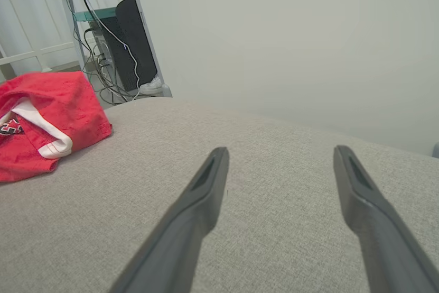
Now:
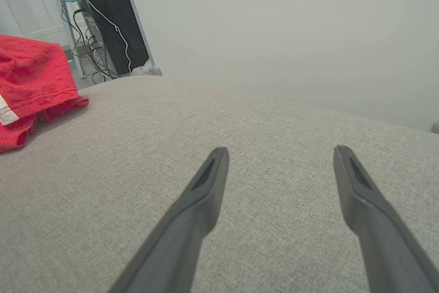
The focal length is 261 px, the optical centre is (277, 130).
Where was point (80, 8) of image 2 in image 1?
[91, 27]
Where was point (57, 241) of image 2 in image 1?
[102, 262]
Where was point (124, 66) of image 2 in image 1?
[132, 83]
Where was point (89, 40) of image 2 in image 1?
[97, 57]
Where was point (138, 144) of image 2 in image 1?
[164, 169]
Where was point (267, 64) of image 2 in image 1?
[275, 86]
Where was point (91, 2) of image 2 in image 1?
[102, 22]
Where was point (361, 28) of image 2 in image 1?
[365, 54]
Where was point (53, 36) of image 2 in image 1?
[63, 53]
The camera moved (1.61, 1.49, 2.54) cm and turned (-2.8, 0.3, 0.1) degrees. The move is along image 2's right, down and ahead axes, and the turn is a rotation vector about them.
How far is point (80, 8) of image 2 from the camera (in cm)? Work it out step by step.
In image 1: (91, 27)
Lens distortion: small
With the camera's turn undone = (91, 27) rotated by (2.8, -0.3, -0.1) degrees = (85, 12)
Shift in x = 85 - 80 = 5 px, too small to triangulate
Depth ≈ 154.7 cm
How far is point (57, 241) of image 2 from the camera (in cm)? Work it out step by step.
In image 1: (102, 262)
Lens distortion: too large to triangulate
Depth ≈ 17.4 cm
